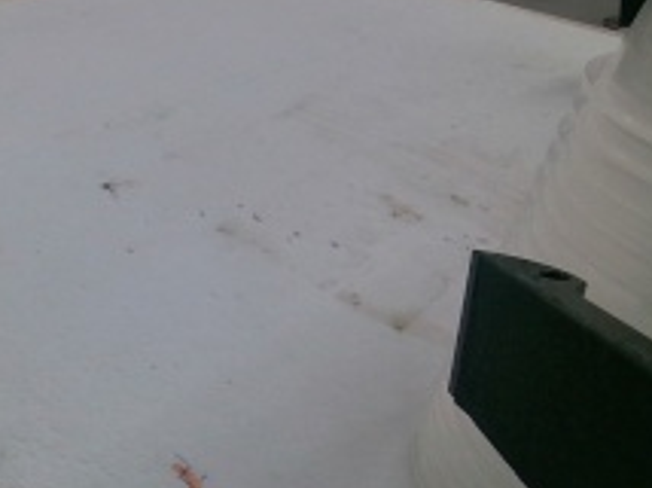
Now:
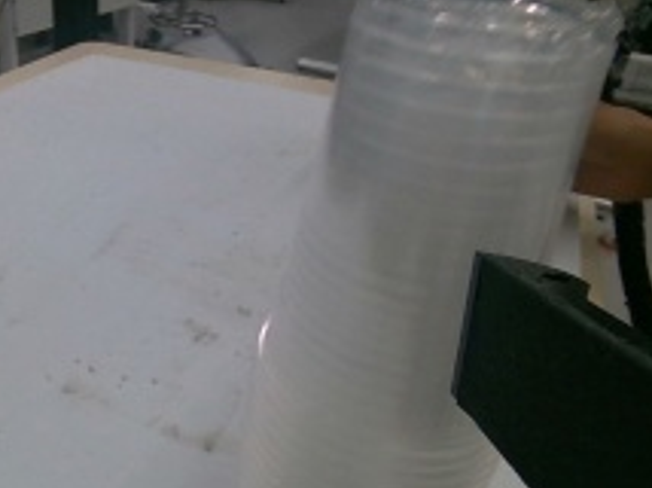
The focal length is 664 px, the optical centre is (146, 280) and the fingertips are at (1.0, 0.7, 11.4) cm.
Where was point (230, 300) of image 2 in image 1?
[441, 186]
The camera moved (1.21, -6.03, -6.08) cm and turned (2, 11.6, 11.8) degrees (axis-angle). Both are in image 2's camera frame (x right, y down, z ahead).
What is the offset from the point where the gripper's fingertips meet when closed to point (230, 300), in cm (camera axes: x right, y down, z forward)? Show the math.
Same point in image 1: (441, 186)
Lens distortion: small
With the camera's turn undone = (441, 186) rotated by (-2, -11.6, -11.8) degrees = (270, 173)
Disparity in y = 173 - 300 = -127 px
Pixels from centre = 173 - 280 = -107 px
Depth = (focal length · move down - pixels from centre · move ahead) / disparity = (664 · (-6.03) - (-107) · (-6.08)) / (-127) = (-4003.92 - 650.56) / (-127) = -4654.48 / (-127) = 36.6 cm
Right of the camera = (x - centre x) · depth / focal length = (230 - 146) · 36.6 / 664 = 4.6 cm
Down from the camera = (y - centre y) · depth / focal length = (300 - 280) · 36.6 / 664 = 1.1 cm
From the fingertips = (right, down, depth) - fingertips = (4.6, 1.1, 36.6) - (1.0, 0.7, 11.4) = (3.6, 0.4, 25.2) cm
Is that point where the fingertips would close? no
